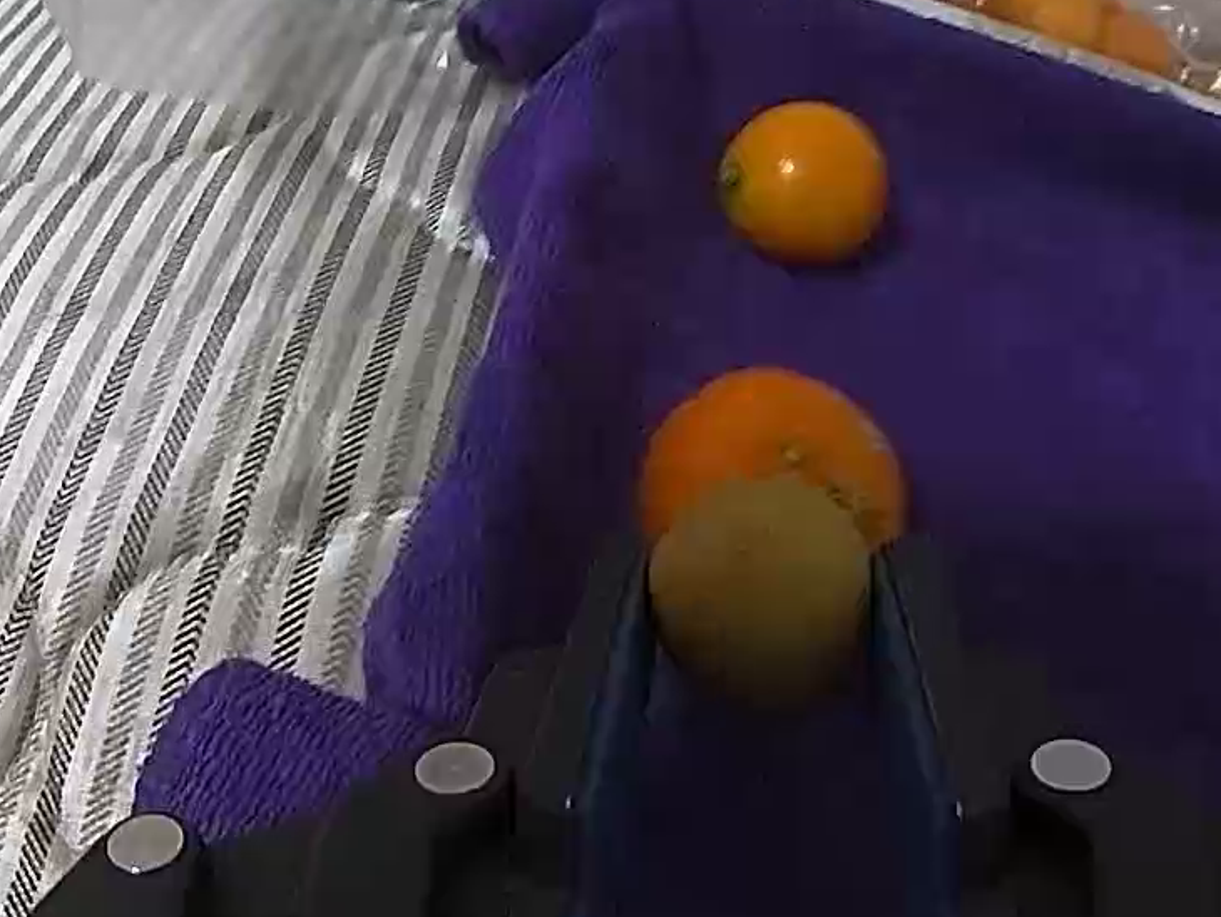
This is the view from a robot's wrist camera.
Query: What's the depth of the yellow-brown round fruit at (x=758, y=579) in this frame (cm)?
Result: 11
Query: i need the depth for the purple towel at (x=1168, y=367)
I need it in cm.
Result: 23
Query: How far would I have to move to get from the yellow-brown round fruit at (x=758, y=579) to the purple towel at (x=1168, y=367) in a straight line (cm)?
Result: 16
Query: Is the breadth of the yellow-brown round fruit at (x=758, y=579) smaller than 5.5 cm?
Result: yes
